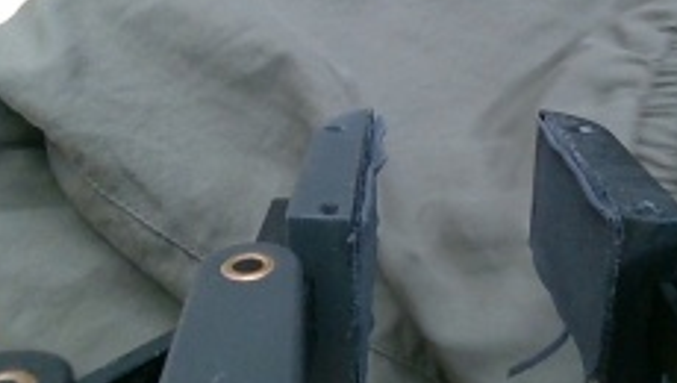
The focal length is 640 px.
Point (207, 225) is it farther from camera than point (519, 81)? nope
Which is the far one, point (493, 313) or point (437, 101)? point (437, 101)
Point (101, 151) — depth? 182 millimeters
What's the camera's distance to point (463, 293)? 170 millimeters
